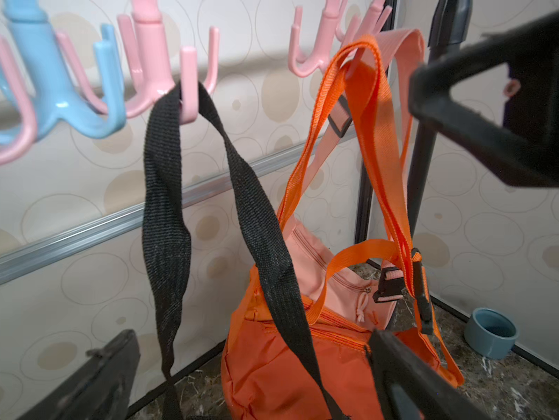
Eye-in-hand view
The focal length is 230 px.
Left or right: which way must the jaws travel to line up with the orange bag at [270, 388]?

right

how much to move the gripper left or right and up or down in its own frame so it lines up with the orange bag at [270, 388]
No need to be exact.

2 cm to the right; 22 cm down

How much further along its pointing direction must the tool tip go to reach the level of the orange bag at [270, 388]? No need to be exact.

10 cm

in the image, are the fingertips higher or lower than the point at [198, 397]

higher

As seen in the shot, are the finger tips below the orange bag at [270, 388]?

no

